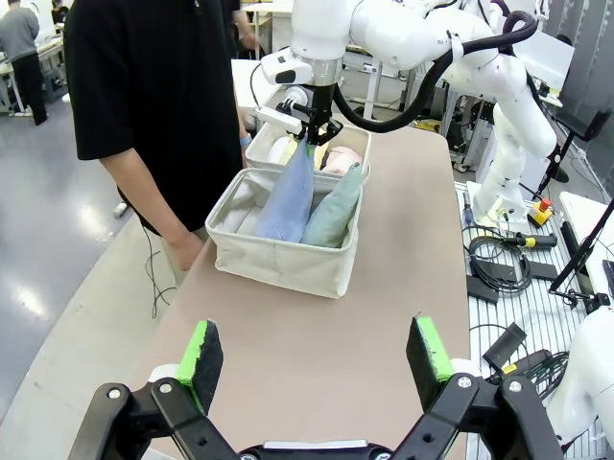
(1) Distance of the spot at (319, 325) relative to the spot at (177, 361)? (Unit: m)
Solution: around 0.27 metres
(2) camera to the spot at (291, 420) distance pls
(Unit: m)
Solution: around 0.51 metres
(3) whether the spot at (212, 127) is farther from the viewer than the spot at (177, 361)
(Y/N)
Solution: Y
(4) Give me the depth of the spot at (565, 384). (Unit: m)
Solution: around 0.44 metres
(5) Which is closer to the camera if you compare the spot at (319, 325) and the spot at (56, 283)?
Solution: the spot at (319, 325)
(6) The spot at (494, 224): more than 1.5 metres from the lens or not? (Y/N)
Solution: N
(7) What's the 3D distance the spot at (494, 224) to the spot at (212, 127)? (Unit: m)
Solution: around 0.93 metres
